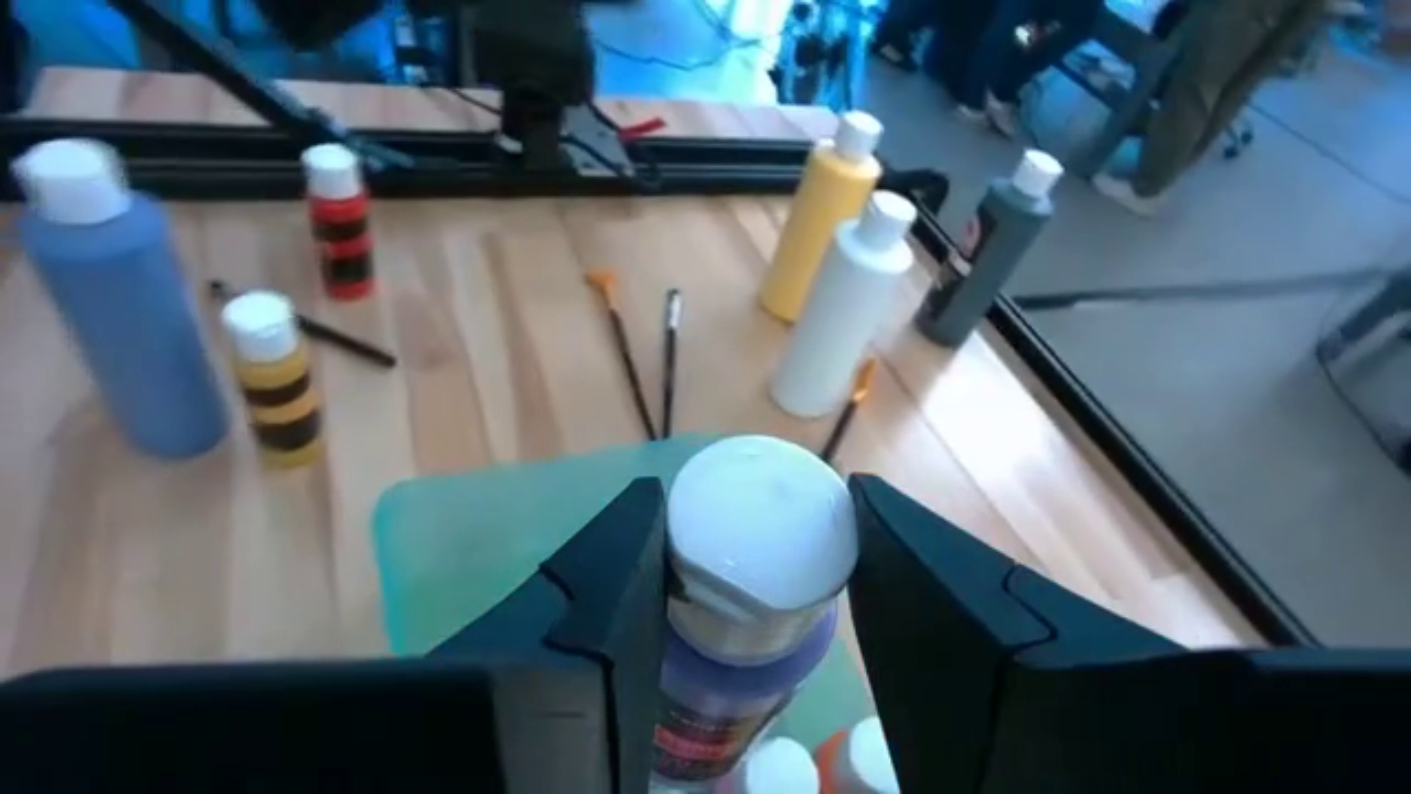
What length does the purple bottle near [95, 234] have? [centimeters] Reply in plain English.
The span of the purple bottle near [95, 234] along its longest direction is 16.2cm.
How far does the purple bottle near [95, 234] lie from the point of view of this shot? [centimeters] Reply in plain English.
Along the camera's viewing axis, the purple bottle near [95, 234] is 28.4cm out.
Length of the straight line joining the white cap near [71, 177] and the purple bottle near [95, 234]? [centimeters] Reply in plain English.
distance from the white cap near [71, 177] to the purple bottle near [95, 234] is roughly 2.2cm
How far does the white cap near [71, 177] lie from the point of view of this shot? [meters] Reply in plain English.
Seen from the camera, the white cap near [71, 177] lies at a depth of 0.274m.
